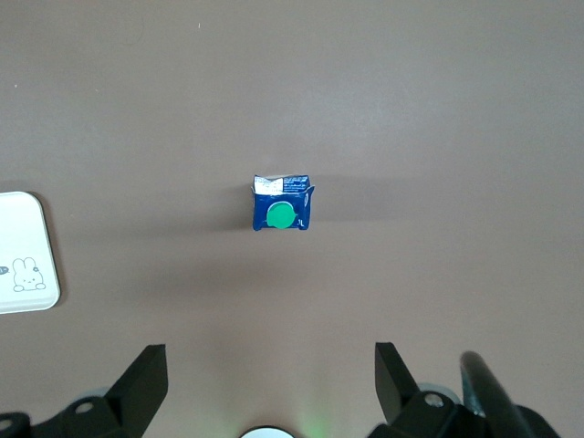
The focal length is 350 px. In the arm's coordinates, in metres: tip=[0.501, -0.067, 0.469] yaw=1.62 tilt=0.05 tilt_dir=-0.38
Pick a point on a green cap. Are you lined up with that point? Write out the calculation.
Green cap: at (280, 216)
Spot straight below the gripper: (290, 211)
Error right in the picture ~ -0.008 m
Error up in the picture ~ 0.022 m
Picture right, in the arm's axes = (cos(yaw), sin(yaw)) = (cos(1.62), sin(1.62)) = (-0.049, 0.999)
Picture up, in the arm's axes = (-sin(yaw), cos(yaw)) = (-0.999, -0.049)
Move = error right * picture right + error up * picture up = -0.008 * (-0.049, 0.999) + 0.022 * (-0.999, -0.049) = (-0.022, -0.009) m
Goal = tip + move = (0.501, -0.067) + (-0.022, -0.009) = (0.479, -0.076) m
Length of the move = sqrt((-0.022)**2 + (-0.009)**2) = 0.024 m
Lined up (within 0.02 m)? 0.024 >= 0.02, so no
